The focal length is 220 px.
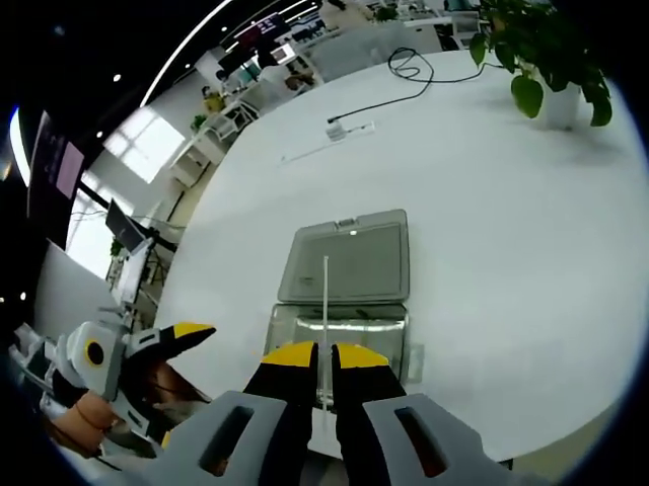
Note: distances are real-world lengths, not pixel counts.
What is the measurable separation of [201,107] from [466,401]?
6.832m

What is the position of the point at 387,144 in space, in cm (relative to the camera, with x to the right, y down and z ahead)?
(12.2, -20.2, 37.2)

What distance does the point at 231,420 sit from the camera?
0.045m

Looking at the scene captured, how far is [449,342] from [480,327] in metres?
0.037

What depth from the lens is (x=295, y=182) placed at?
455mm

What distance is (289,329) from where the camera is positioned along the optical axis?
272 mm

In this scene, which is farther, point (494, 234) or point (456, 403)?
point (494, 234)

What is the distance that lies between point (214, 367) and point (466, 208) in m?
0.495

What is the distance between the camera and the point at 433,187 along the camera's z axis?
10.96 inches

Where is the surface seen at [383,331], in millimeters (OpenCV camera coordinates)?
(66, 95, 223)

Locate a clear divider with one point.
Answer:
(325, 294)

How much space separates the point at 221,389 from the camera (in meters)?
0.291

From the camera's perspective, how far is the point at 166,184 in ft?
12.587

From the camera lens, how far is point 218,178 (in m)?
0.793

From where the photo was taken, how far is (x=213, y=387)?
0.301 m

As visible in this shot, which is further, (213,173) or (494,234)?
(213,173)

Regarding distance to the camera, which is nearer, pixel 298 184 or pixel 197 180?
pixel 298 184

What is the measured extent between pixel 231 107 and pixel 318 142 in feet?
10.947
